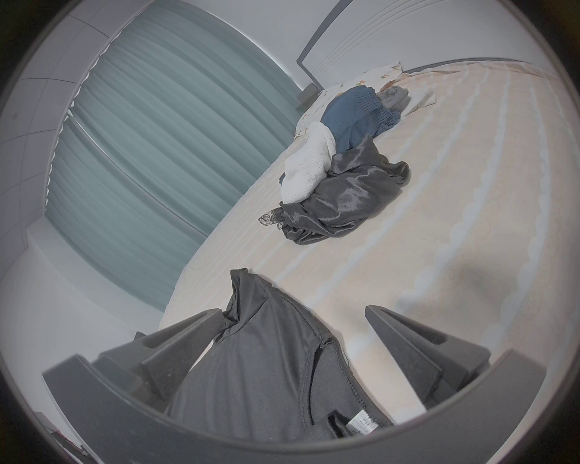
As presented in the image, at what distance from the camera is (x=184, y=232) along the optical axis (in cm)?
147.6

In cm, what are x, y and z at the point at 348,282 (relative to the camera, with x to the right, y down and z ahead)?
(6.8, 5.7, 16.9)

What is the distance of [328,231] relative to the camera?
221mm

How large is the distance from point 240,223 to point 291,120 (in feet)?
4.02

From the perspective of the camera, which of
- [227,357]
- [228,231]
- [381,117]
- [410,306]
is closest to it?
[410,306]

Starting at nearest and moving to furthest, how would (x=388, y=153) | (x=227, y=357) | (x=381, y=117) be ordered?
(x=227, y=357) → (x=388, y=153) → (x=381, y=117)

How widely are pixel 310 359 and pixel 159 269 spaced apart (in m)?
2.20

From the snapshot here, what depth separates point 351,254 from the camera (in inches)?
7.44

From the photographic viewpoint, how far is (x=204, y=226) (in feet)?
4.96

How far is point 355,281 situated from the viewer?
0.16 m

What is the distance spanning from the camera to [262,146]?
4.396 feet

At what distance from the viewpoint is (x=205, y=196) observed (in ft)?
4.56

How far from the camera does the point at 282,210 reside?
286 millimetres

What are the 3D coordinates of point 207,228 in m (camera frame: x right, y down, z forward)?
(-0.852, -0.040, 1.528)

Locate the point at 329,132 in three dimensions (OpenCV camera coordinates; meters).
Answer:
(0.073, -0.181, 0.250)

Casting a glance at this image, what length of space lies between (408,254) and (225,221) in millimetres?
1031

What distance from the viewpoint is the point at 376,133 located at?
306mm

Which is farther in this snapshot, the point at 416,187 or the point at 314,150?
the point at 314,150

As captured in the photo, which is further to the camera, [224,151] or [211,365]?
[224,151]

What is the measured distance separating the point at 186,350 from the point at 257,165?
1.53 meters

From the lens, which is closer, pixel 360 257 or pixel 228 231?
pixel 360 257

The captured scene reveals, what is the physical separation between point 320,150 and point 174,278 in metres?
2.21

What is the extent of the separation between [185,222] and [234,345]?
1585mm
